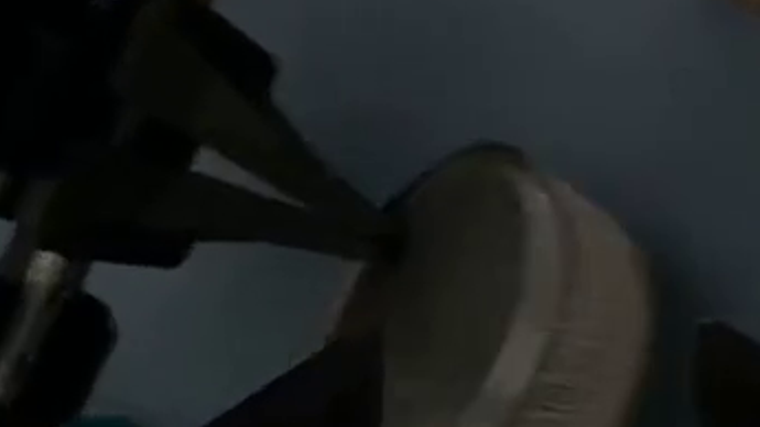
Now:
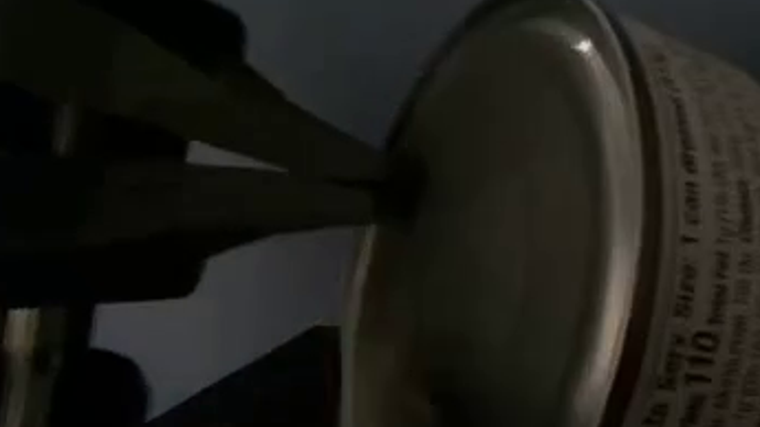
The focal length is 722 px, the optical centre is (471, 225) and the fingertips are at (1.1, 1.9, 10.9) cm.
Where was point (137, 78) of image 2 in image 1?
[219, 119]
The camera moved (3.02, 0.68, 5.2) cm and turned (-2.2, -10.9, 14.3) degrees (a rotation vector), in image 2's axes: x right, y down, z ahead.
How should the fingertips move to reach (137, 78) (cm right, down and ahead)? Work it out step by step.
In image 1: (219, 119)
Lens distortion: small
Without the rotation = (219, 119) rotated by (2.2, 10.9, -14.3) degrees = (342, 143)
Shift in x = 342 − 137 = 205 px
Pixels from centre = 342 − 471 = -129 px
Depth = (focal length × move right − pixels from centre × move ahead) / shift = (722 × 3.02 − (-129) × 5.2) / 205 = (2180.44 − (-670.8)) / 205 = 2851.24 / 205 = 13.9 cm
Right of the camera = (x − centre x) × depth / focal length = (137 − 471) × 13.9 / 722 = -6.4 cm
Down from the camera = (y − centre y) × depth / focal length = (78 − 225) × 13.9 / 722 = -2.8 cm
From the fingertips = (right, down, depth) − fingertips = (-6.4, -2.8, 13.9) − (1.1, 1.9, 10.9) = (-7.5, -4.7, 3.0) cm
Between the fingers? no
